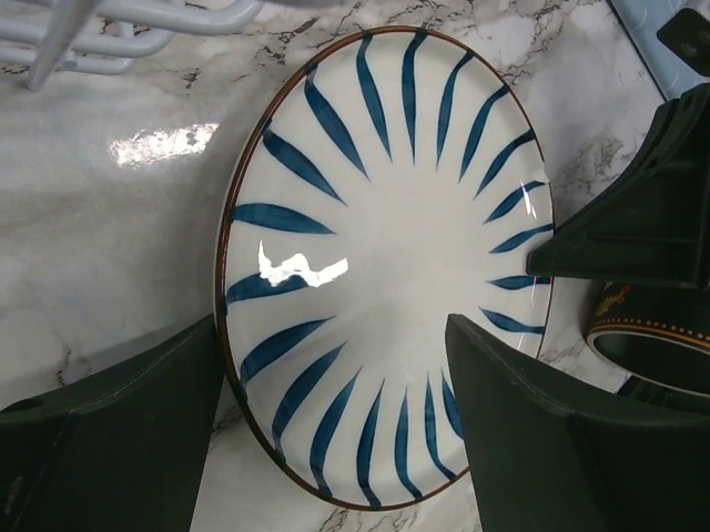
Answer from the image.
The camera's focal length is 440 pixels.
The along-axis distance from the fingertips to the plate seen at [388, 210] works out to 6.0 cm.
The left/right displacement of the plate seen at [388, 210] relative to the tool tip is 2.0 cm to the right.
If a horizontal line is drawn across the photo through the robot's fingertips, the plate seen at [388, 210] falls above it.
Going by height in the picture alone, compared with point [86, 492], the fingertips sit higher.
